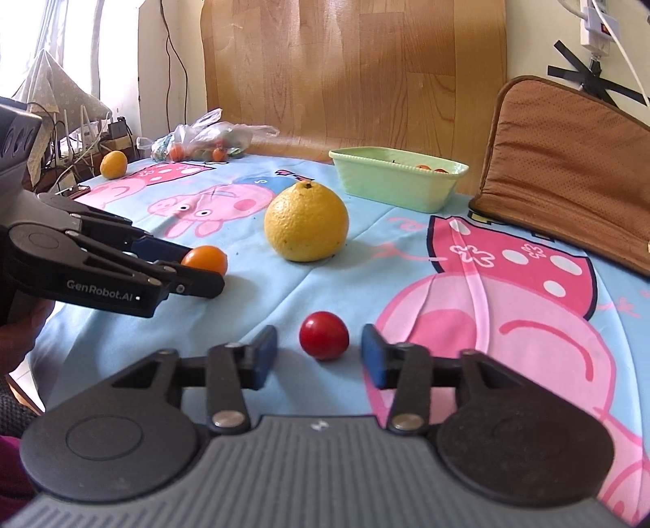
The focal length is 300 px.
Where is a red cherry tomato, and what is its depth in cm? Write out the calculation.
Pixel: (324, 335)
Opposite edges: (302, 322), (345, 350)
Apparent size = sqrt((345 - 302)^2 + (350 - 322)^2) = 51 px
Actual size: about 2.6 cm
Depth = focal length * actual size / apparent size = 300 * 2.6 / 51 = 15.3 cm
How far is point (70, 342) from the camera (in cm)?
14.9
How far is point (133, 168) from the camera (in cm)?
59.3
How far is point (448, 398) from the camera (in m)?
0.12
